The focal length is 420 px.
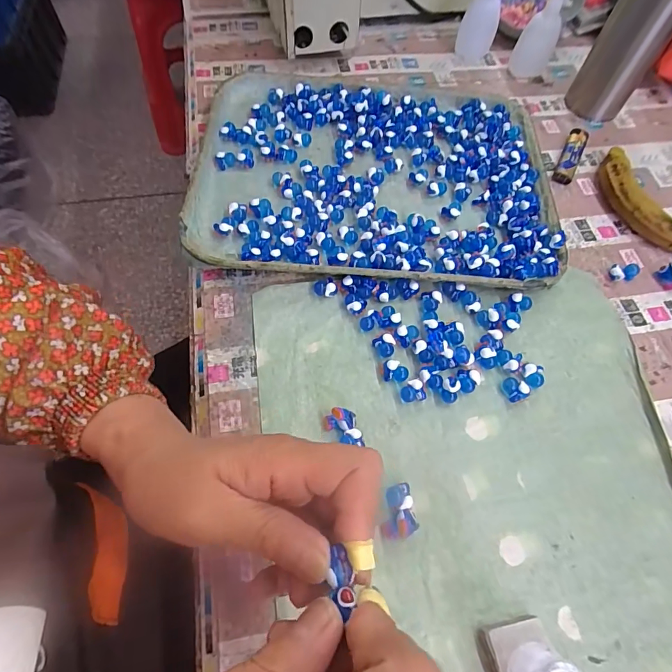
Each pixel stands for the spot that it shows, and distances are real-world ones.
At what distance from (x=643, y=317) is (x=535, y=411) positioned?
5.59 inches

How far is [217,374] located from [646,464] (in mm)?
323

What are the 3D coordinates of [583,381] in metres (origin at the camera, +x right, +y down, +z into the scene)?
(0.196, 0.036, 0.330)

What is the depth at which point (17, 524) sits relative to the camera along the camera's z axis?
202 millimetres

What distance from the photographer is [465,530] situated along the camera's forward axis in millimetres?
276

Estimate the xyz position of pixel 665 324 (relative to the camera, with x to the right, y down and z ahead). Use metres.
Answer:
(0.284, -0.010, 0.358)

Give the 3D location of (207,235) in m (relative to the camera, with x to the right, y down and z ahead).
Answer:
(-0.114, -0.090, 0.371)

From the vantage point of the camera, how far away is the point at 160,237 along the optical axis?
1.35 meters

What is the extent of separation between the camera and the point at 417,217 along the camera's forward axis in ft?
1.23

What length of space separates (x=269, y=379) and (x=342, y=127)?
28.3cm

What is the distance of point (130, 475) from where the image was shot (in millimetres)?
203

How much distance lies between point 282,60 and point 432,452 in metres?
0.47

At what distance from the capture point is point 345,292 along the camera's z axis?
353 mm

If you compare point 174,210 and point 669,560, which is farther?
point 174,210

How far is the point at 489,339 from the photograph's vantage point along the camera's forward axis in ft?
1.09

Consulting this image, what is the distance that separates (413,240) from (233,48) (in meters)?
0.36

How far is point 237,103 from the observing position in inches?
17.52

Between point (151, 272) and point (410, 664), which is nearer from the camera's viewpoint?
point (410, 664)

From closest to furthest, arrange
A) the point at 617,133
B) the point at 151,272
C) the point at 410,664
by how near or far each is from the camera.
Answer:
the point at 410,664 → the point at 617,133 → the point at 151,272

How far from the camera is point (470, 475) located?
0.29 m

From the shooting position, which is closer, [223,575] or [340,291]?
[223,575]

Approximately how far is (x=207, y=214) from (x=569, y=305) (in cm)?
33.1

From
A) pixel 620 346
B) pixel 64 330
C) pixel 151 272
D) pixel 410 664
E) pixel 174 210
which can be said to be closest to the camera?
pixel 410 664
